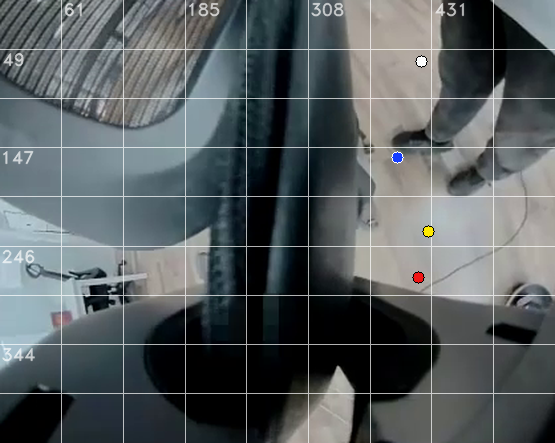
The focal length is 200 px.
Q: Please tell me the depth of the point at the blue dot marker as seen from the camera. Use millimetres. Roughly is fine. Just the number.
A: 827
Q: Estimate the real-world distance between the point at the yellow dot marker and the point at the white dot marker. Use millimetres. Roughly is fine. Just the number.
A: 917
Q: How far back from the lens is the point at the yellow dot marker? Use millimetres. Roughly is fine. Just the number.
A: 780
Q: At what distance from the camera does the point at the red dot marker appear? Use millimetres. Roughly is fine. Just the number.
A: 801
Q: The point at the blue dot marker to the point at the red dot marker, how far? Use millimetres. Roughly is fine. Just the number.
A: 580
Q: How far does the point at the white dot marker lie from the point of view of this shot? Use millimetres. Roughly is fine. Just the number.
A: 706
